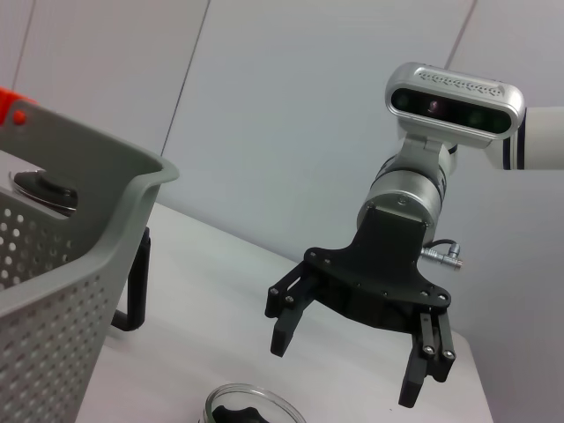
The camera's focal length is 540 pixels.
Query: Is point column 516, row 182 nearer the camera than point column 23, row 86, or is it the reverse?
Result: point column 516, row 182
Query: Which lies at the greater depth: point column 339, row 228 or point column 72, row 370?
Result: point column 339, row 228
Query: Who's farther from the camera here, point column 322, row 309 or point column 337, row 133?
Result: point column 337, row 133
Query: Depth reading at point column 200, row 40?
Result: 89.7 cm
Query: Can you estimate how far point column 322, row 309 is from point column 23, row 86?
Result: 68.3 cm
Query: Point column 339, row 228 and point column 200, row 40: distance?
Result: 38.9 cm
Query: Give me the direct distance from point column 516, row 182 to point column 337, row 133.
Result: 28.1 cm
